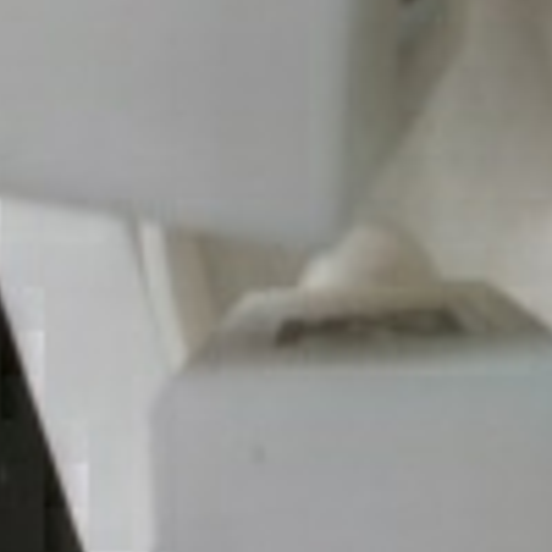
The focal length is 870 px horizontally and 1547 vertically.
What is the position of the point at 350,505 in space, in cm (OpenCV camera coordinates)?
(0.6, 1.1, 7.3)

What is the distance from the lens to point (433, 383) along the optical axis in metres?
0.071

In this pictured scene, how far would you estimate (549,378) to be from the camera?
7.1cm

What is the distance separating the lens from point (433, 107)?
0.147 meters

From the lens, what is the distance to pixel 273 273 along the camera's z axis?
0.515 ft

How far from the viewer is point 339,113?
0.066m

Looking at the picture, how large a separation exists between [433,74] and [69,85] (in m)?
0.051

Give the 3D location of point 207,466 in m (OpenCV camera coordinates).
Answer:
(-0.006, 0.009, 0.073)

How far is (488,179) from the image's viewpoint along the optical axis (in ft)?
0.484

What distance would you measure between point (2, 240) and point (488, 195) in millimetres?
79

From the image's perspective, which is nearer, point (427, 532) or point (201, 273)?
point (427, 532)

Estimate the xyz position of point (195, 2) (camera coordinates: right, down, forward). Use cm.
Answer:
(-0.6, -1.2, 6.6)

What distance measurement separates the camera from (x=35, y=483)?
6.93 inches

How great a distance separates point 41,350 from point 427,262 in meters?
0.065

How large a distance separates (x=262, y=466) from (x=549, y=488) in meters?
0.024

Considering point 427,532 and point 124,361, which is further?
point 124,361

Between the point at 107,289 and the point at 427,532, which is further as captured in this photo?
the point at 107,289

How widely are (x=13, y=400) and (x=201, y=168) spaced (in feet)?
0.380

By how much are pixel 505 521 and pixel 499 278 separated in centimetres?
8.1

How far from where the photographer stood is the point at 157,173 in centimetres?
6.8

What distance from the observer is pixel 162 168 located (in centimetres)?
6.8
